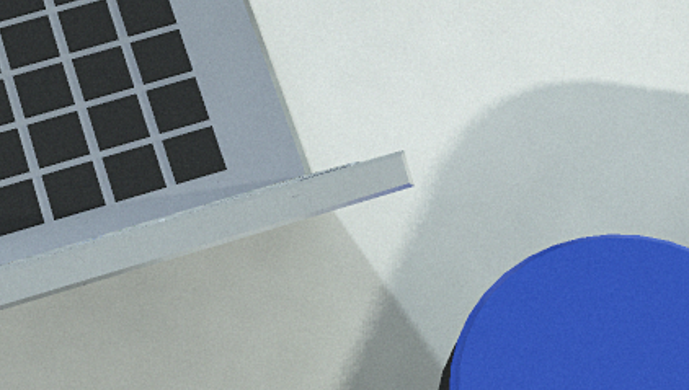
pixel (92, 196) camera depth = 611 millimeters
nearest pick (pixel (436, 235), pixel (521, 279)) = pixel (521, 279)
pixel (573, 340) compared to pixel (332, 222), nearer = pixel (573, 340)
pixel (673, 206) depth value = 616 millimeters
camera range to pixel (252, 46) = 637 millimeters
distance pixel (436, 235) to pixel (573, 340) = 185 millimeters
